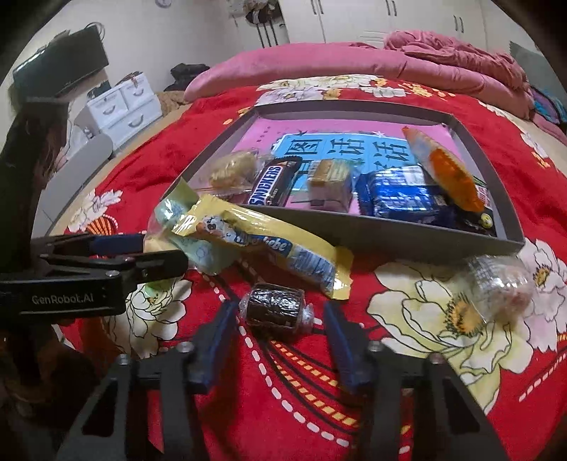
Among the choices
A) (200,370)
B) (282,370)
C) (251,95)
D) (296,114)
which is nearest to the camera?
(200,370)

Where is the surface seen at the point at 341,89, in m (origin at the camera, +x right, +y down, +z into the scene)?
(0.108, -0.285, 0.304)

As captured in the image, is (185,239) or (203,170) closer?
(185,239)

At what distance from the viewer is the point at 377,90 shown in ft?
0.92

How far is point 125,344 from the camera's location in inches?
4.73

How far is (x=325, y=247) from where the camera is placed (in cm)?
12.5

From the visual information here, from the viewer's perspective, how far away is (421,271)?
0.12m

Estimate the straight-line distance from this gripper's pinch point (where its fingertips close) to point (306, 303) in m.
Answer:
0.01

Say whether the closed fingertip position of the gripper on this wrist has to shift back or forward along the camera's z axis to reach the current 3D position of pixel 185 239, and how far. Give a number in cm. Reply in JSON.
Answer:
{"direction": "forward", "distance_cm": 3.0}

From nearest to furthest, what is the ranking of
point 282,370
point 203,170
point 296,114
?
point 282,370
point 203,170
point 296,114

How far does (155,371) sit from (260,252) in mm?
91

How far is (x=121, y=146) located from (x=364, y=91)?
57.11 inches

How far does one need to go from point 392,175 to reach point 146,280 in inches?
7.07

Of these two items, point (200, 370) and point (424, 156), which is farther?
point (424, 156)

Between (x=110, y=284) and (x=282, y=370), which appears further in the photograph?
(x=282, y=370)

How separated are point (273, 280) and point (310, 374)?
63 millimetres

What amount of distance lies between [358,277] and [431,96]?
1.479 ft

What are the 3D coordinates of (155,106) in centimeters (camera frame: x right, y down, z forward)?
(-93.2, -105.1, 115.2)

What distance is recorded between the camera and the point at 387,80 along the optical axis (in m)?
0.34

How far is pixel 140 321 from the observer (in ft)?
0.44

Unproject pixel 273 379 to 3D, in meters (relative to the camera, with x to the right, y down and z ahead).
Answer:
(-0.004, 0.069, 0.101)

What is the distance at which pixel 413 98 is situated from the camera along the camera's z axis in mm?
253

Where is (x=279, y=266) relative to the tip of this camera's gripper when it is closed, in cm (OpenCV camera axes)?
(-0.2, -2.5, 0.7)

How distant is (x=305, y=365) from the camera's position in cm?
10.2

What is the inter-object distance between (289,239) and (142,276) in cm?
8.9

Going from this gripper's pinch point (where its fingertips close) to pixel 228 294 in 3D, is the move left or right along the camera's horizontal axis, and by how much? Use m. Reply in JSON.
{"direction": "left", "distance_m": 0.037}

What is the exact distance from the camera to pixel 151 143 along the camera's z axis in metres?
0.39
